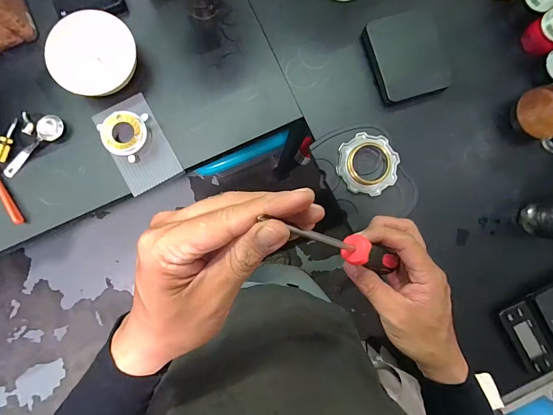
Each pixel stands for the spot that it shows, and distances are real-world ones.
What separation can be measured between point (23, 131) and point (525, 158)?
2.999 feet

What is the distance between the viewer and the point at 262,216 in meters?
0.164

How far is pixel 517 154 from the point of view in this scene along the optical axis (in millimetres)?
576

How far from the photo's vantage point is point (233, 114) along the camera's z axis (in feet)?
1.899

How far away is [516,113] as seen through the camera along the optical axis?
56.2 cm

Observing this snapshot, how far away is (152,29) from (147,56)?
0.164 feet

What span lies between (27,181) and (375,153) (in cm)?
63.4

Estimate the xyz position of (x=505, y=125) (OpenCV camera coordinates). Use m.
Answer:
(0.434, -0.156, 0.576)

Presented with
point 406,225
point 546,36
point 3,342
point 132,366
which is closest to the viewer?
point 132,366

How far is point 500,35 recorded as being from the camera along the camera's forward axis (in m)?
0.573

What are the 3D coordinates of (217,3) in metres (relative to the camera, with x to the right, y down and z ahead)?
(-0.109, -0.376, 0.543)

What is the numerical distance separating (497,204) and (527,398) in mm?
361

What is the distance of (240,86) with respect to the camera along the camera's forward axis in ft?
1.905

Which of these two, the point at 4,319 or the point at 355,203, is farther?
the point at 4,319

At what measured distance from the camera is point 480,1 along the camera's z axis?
0.585 metres

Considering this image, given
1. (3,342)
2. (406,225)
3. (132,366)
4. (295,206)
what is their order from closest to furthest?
1. (295,206)
2. (132,366)
3. (406,225)
4. (3,342)

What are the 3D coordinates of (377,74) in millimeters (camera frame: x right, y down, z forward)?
(188, -249, 561)

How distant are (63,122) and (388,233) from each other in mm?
572

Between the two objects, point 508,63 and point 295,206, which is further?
point 508,63

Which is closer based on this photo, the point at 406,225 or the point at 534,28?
the point at 406,225

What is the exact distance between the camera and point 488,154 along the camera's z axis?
585 millimetres

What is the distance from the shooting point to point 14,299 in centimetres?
140.6

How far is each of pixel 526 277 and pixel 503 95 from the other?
1.114 ft
